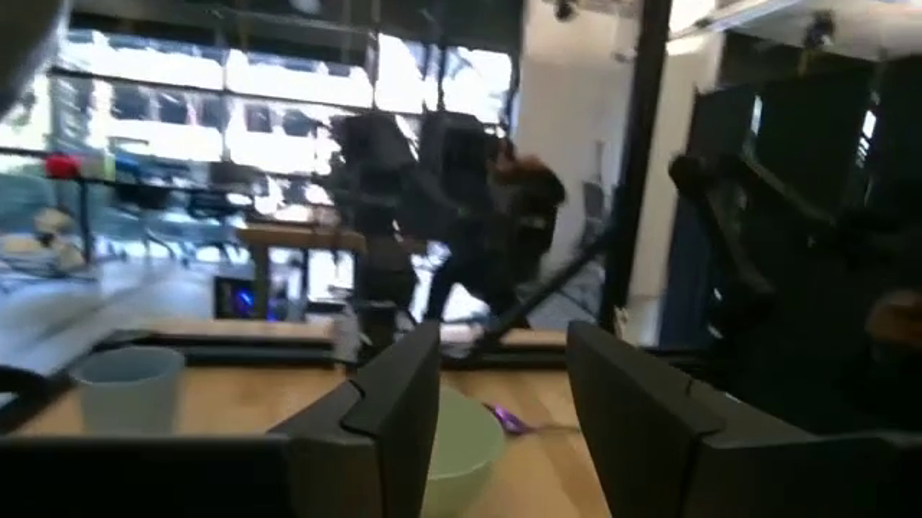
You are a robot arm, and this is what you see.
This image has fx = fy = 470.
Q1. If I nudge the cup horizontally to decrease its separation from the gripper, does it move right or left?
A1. right

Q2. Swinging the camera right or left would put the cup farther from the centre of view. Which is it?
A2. right

